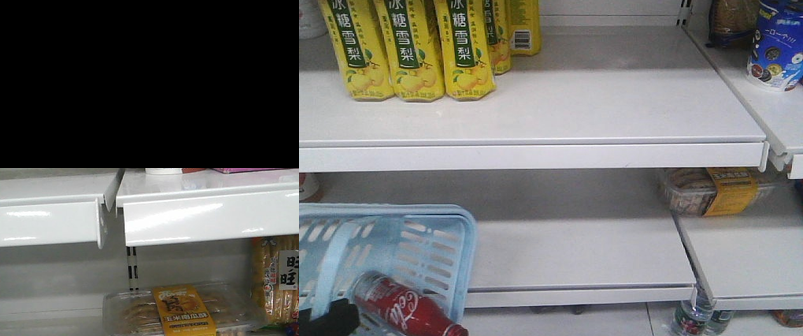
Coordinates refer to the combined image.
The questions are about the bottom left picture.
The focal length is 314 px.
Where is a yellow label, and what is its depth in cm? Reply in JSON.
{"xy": [179, 325], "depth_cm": 44.2}
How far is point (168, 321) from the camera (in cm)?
45.1
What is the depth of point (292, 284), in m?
0.551
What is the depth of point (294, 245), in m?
0.545
